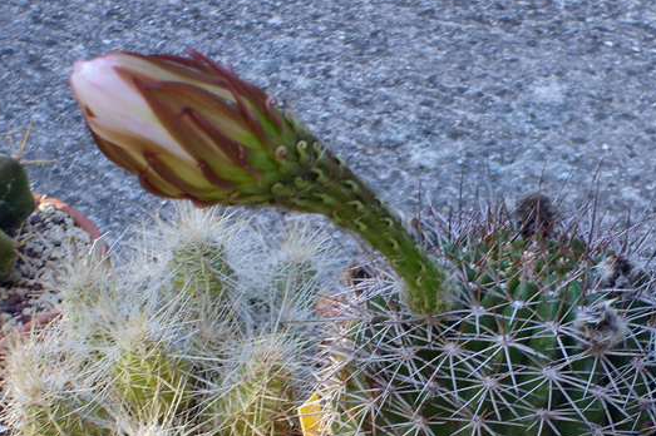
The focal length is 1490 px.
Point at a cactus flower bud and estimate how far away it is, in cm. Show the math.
Location: (236, 152)
Opposite edges: (74, 65), (454, 291)
Size in pixels = sqrt((454 - 74)**2 + (291 - 65)**2) = 442 px
Physical size ~ 12.6 cm
Distance = focal length * physical size / size in pixels = 1490 * 12.6 / 442 = 42.5 cm
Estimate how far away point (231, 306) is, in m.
0.723
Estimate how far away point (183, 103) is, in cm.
41.9
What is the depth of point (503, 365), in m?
0.532
